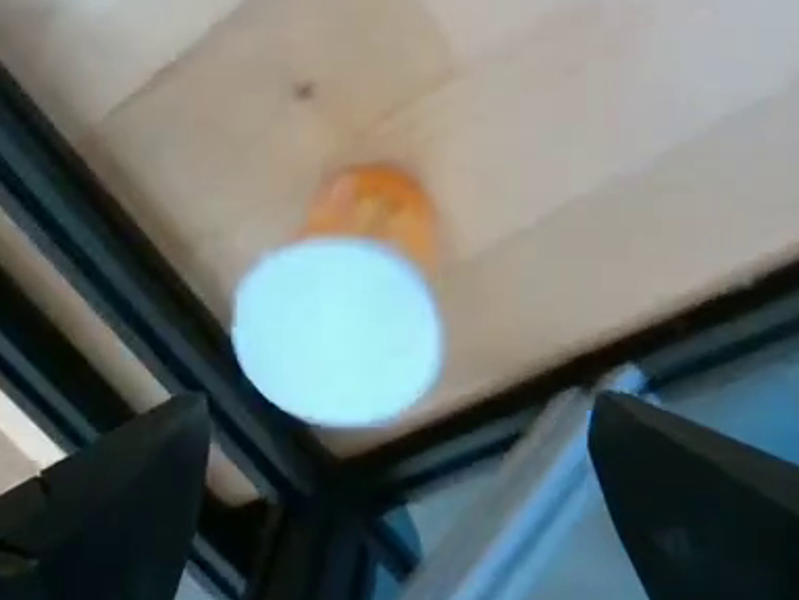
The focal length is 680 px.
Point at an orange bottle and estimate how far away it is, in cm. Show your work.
Location: (352, 303)
Edges: (234, 300), (432, 293)
Size in pixels = sqrt((432 - 234)^2 + (300 - 293)^2) = 198 px
True size: about 4.2 cm
Distance = focal length * true size / size in pixels = 680 * 4.2 / 198 = 14.4 cm
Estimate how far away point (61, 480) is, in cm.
7.4
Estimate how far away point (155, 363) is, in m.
0.219
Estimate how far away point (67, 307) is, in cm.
23.2
